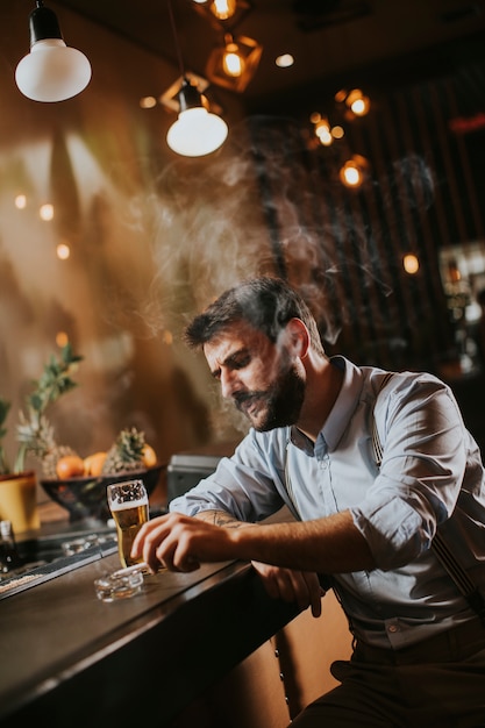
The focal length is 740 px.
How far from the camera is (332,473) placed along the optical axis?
1.65 m

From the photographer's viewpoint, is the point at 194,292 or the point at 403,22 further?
the point at 403,22

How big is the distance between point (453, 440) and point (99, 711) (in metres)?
0.85

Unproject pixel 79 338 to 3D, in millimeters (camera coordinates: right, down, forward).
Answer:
(-781, -120, 3561)

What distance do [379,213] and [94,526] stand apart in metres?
4.64

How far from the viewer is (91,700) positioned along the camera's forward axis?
37.0 inches

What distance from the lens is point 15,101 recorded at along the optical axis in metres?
3.29

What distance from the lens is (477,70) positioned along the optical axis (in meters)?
5.77

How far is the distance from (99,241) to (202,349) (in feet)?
7.04

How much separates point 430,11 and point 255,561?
470 centimetres

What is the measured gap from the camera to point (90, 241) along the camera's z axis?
3719 millimetres

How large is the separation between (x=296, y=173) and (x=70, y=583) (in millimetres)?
5371

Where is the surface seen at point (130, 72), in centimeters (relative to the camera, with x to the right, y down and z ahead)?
(-62, -163, 415)

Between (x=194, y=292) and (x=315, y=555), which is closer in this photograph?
(x=315, y=555)

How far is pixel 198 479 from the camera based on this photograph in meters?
2.25

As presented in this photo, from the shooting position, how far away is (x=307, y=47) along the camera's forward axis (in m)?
5.16

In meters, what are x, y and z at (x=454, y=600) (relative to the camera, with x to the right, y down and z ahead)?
(0.43, 0.48, 1.50)

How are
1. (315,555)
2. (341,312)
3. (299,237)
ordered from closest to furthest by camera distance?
(315,555)
(299,237)
(341,312)

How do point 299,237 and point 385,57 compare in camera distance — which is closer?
point 299,237

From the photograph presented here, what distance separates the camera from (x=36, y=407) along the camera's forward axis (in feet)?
9.58

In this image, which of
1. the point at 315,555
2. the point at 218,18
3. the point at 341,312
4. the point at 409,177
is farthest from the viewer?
the point at 409,177

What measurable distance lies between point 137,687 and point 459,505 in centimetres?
81

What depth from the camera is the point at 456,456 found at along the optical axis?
1451 millimetres
